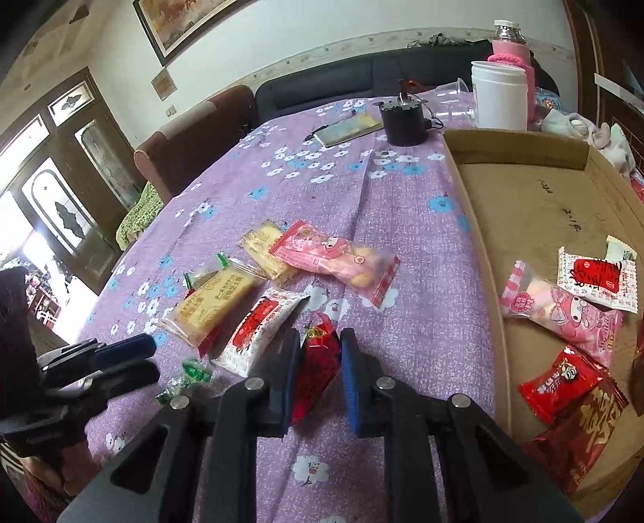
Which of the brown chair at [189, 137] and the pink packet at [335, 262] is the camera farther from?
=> brown chair
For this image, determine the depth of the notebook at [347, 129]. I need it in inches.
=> 14.3
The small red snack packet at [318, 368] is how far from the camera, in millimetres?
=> 111
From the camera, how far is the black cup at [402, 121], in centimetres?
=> 25.8
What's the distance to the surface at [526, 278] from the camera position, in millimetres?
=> 110
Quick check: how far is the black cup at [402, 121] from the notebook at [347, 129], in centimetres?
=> 12.8
